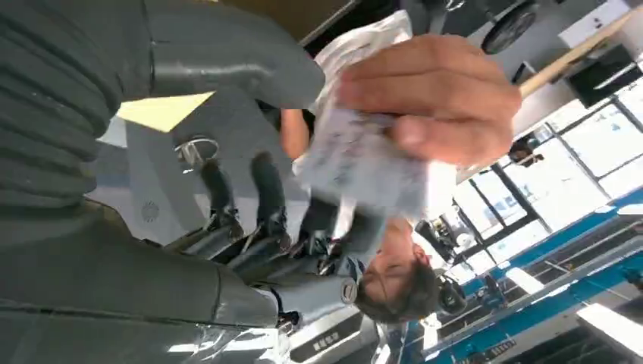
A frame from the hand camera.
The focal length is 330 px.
Query: Of the spot at [217, 152] and the spot at [157, 105], which sits deeper in the scene?
Result: the spot at [217, 152]
Query: Compute the depth of the spot at [199, 218] in camera coordinates.
Result: 1.45m
Query: Straight-line distance, the spot at [199, 218] to the spot at [217, 152]?
Result: 0.94m
